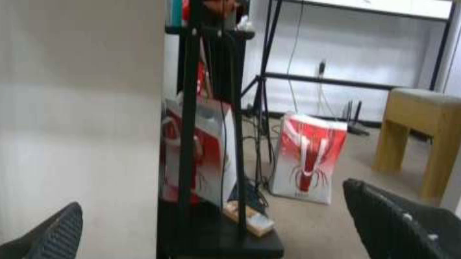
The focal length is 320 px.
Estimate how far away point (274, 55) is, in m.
2.814
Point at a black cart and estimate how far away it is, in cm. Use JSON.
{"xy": [189, 132], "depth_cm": 95.8}
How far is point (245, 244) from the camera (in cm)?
103.6
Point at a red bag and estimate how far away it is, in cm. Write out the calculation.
Pixel: (308, 158)
Edge pixels: (275, 151), (335, 164)
Apparent span = sqrt((335 - 275)^2 + (164 - 151)^2) = 61 px
Real span ≈ 27.1 cm
Distance = focal length * real span / apparent span = 320 * 27.1 / 61 = 142.2 cm
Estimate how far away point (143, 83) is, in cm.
79.4
